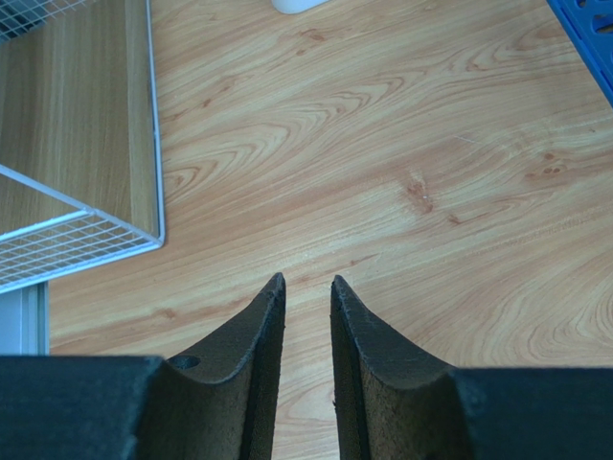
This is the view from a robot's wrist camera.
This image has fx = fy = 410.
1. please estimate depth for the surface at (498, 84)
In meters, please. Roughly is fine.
0.31 m
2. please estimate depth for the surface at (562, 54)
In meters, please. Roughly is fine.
0.30 m
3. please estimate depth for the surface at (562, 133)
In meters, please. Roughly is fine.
0.28 m
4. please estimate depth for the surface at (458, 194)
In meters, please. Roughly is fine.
0.29 m
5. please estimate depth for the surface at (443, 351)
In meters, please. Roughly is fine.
0.26 m
